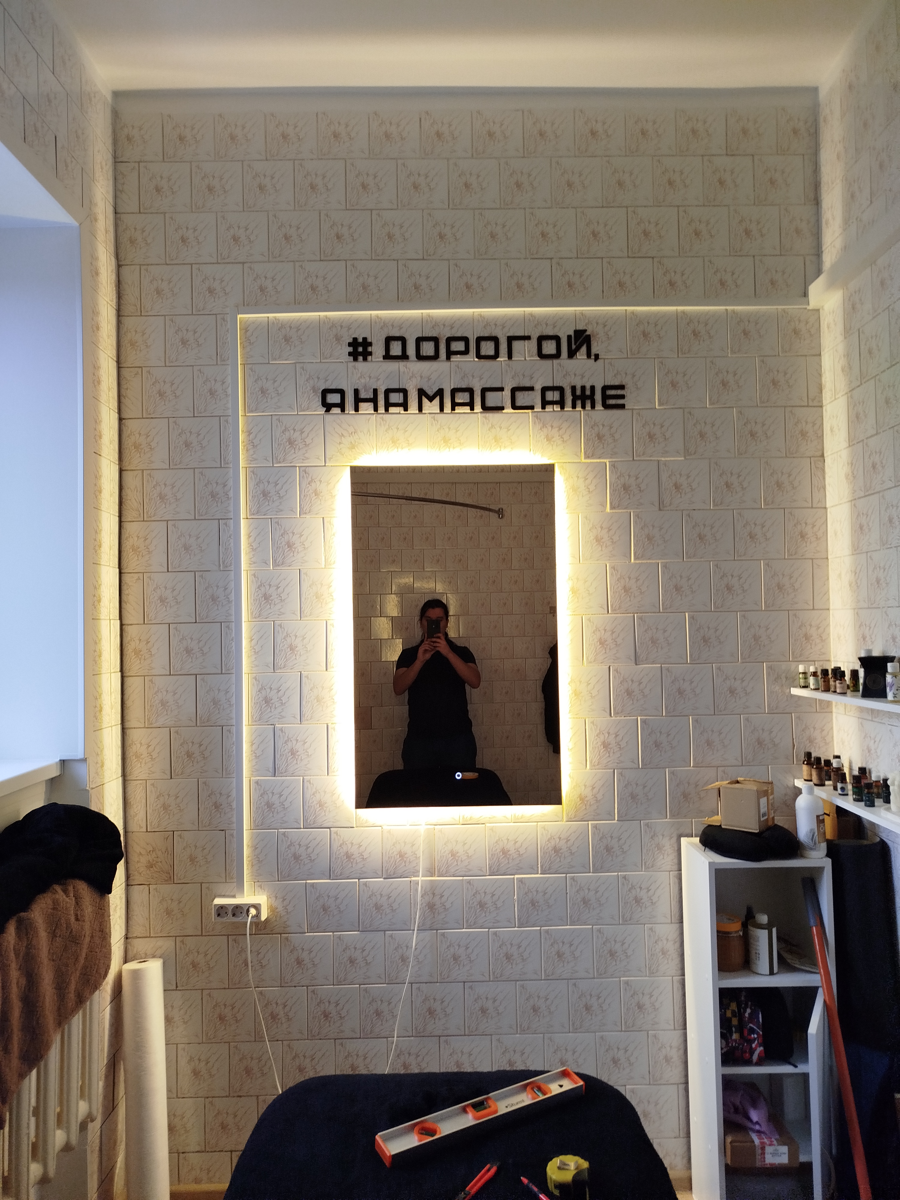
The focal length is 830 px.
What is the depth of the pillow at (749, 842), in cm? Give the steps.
Edge pixels: (699, 842), (799, 841)
Actual size: about 27.5 cm
Apparent size = sqrt((799 - 699)^2 + (842 - 841)^2) = 100 px
Depth = focal length * actual size / apparent size = 830 * 27.5 / 100 = 228.2 cm
